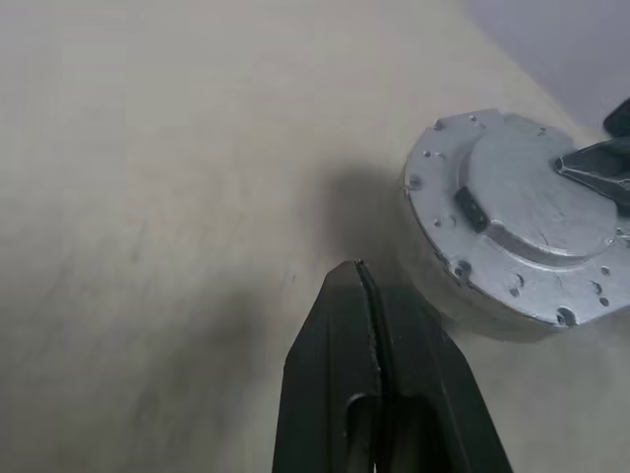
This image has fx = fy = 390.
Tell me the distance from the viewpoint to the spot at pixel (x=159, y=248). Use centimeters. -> 14.1 cm
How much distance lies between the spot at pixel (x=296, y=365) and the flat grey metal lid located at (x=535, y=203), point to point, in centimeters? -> 9.7 cm
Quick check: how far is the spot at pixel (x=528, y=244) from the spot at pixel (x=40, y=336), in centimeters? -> 14.3 cm
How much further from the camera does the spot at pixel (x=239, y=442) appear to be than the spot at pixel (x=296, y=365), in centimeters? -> 4.8 cm
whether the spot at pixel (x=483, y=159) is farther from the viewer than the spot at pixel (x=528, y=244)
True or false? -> True
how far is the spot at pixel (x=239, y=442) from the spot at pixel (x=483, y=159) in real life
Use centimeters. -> 11.9 cm
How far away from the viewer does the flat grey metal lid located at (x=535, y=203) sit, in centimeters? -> 12.0 cm
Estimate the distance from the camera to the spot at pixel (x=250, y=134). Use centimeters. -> 19.4 cm
